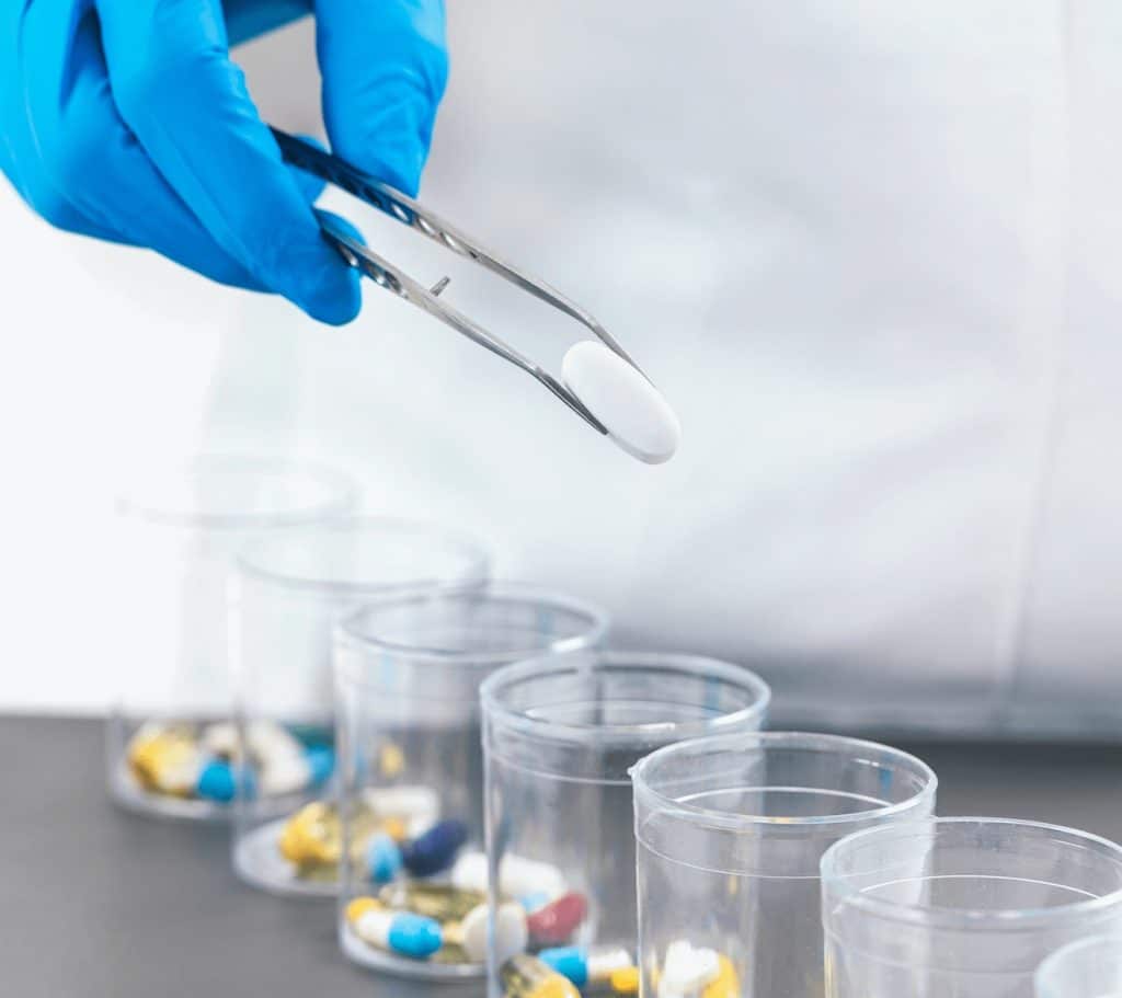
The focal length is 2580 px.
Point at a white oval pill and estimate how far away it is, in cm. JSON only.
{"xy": [621, 401], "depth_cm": 37.9}
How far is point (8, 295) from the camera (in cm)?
52.3
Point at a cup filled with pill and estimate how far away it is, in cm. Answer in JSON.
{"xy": [433, 772], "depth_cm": 45.4}
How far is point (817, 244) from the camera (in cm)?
48.3
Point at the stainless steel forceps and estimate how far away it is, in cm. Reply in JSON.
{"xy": [451, 242], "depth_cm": 39.6}
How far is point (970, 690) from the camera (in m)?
0.51
